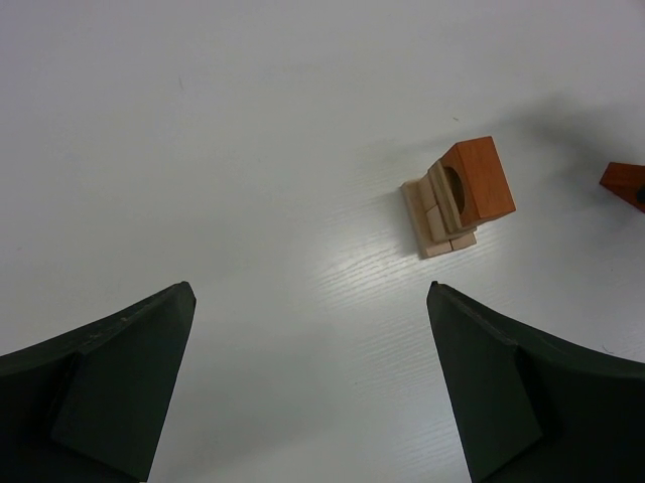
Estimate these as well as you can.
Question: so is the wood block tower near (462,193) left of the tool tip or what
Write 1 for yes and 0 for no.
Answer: 0

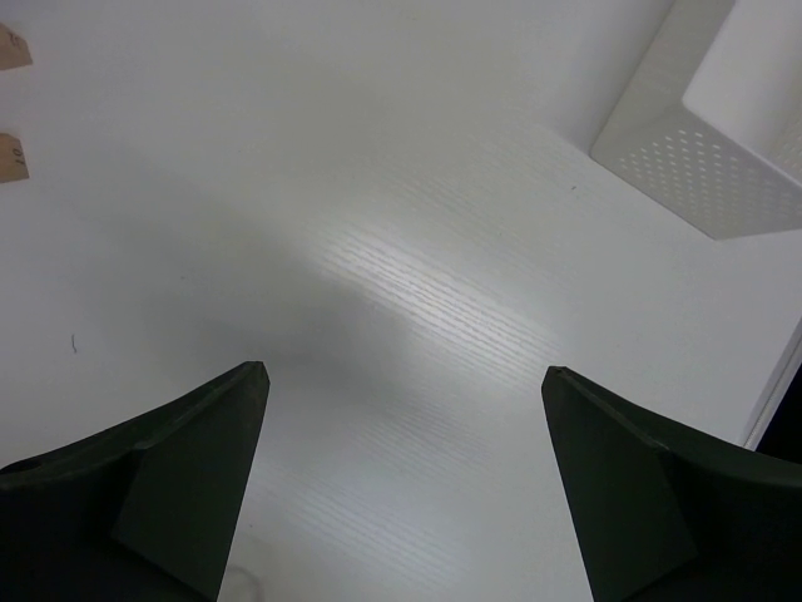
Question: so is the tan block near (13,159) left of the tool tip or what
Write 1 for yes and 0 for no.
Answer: 1

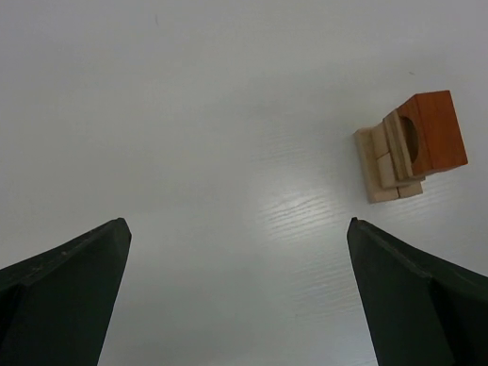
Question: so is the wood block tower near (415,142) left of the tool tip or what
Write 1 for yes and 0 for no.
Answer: 0

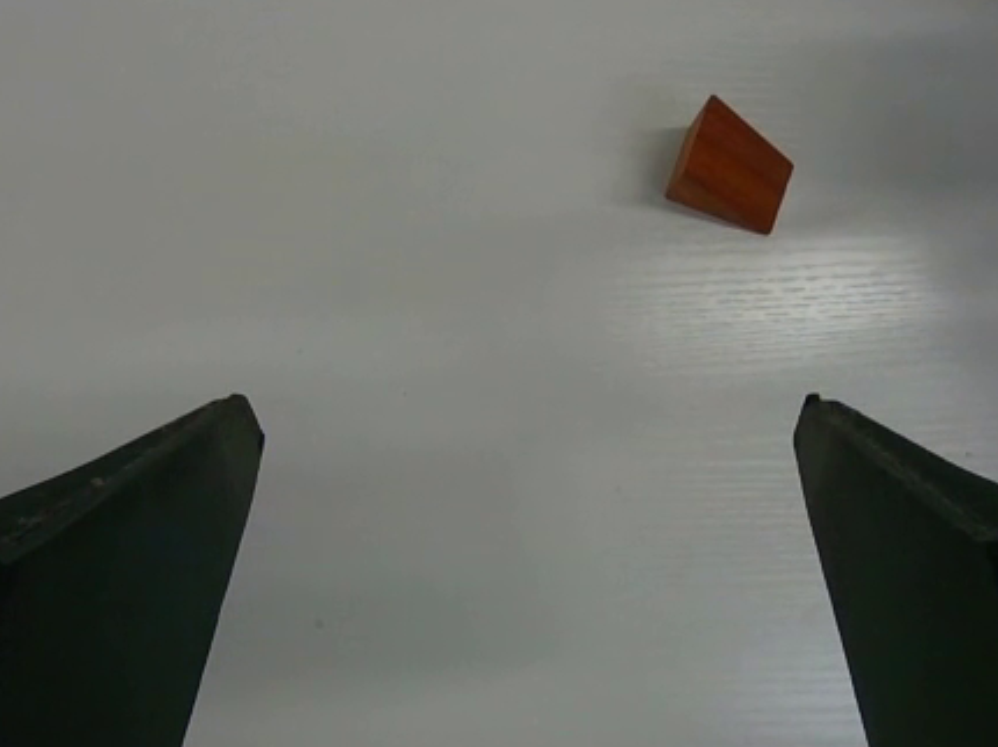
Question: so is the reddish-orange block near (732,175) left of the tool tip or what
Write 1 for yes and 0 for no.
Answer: 0

